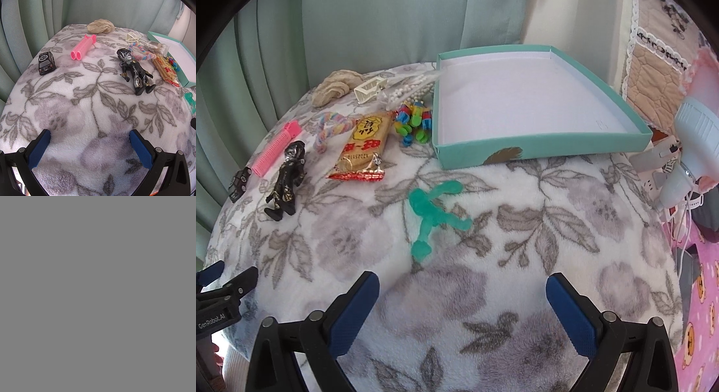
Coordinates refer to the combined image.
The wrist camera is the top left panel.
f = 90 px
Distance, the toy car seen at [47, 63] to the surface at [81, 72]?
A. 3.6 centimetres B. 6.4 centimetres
B.
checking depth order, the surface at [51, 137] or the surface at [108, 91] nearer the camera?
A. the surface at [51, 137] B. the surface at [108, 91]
A.
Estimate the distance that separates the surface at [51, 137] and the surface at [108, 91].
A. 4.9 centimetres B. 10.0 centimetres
B.
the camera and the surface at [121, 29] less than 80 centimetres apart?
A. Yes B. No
A.
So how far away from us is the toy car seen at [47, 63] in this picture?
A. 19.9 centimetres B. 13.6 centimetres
B.
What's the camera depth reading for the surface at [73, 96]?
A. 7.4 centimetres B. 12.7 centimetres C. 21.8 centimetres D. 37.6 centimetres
B.
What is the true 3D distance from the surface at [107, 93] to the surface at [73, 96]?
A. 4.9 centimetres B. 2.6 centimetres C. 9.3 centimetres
A.
